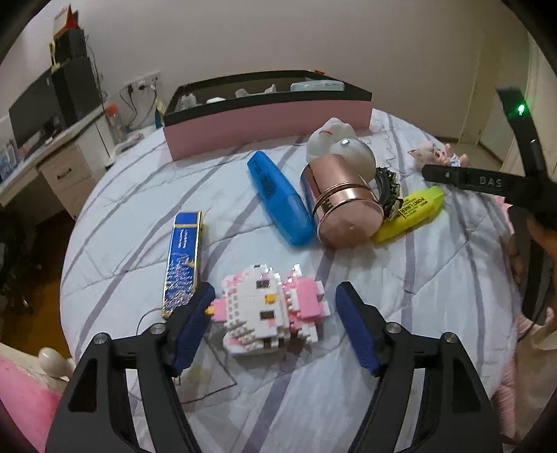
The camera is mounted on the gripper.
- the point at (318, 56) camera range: 107 cm
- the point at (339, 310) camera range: 10 cm
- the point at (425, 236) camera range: 14 cm
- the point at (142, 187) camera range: 19 cm
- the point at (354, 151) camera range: 15 cm
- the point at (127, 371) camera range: 8 cm
